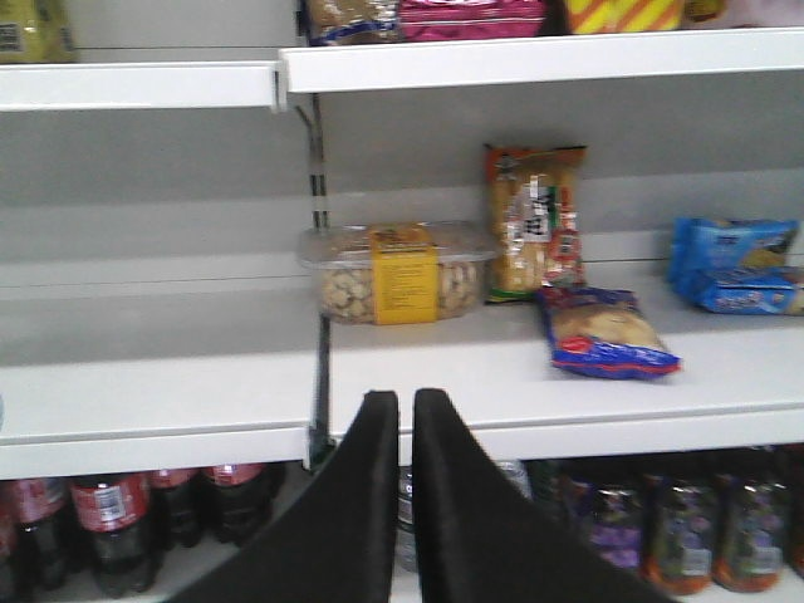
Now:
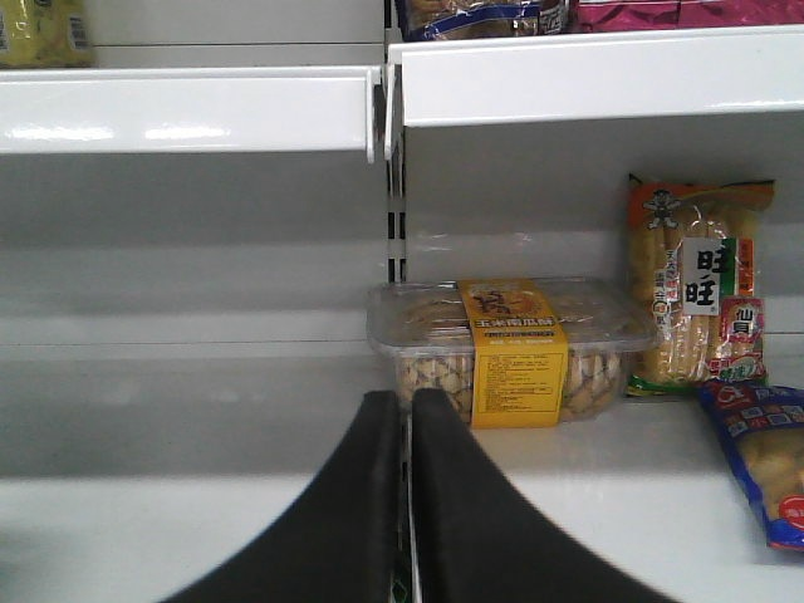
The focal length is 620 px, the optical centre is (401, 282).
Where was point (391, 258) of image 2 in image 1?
[316, 210]
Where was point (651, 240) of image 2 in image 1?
[499, 189]
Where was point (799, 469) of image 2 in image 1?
[579, 323]
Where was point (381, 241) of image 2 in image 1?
[306, 197]
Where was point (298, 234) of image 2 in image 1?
[242, 193]
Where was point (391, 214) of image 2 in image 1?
[313, 176]
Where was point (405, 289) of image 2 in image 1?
[327, 232]
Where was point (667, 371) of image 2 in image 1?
[515, 282]
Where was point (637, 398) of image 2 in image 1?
[495, 303]
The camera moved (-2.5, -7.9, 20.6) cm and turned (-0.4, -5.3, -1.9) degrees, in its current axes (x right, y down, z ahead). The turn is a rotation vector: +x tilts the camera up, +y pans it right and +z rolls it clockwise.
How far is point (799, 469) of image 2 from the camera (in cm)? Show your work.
Match in image 1: (579, 323)
Lens distortion: small
With the camera's turn undone = (579, 323) rotated by (0.4, 5.3, 1.9) degrees = (641, 327)
Disparity in x = 641 - 799 = -158 px
Pixels from centre = 641 - 401 = 240 px
Depth = (focal length * move right - pixels from centre * move ahead) / disparity = (620 * (-2.5) - 240 * 20.6) / (-158) = (-1550 - 4944) / (-158) = -6494 / (-158) = 41.1 cm
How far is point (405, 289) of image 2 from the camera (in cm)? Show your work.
Match in image 1: (327, 232)
Lens distortion: small
With the camera's turn undone = (327, 232) rotated by (0.4, 5.3, 1.9) degrees = (386, 227)
Disparity in y = 227 - 289 = -62 px
Pixels from centre = 227 - 282 = -55 px
Depth = (focal length * move down - pixels from centre * move ahead) / disparity = (620 * (-7.9) - (-55) * 20.6) / (-62) = (-4898 - (-1133)) / (-62) = -3765 / (-62) = 60.7 cm
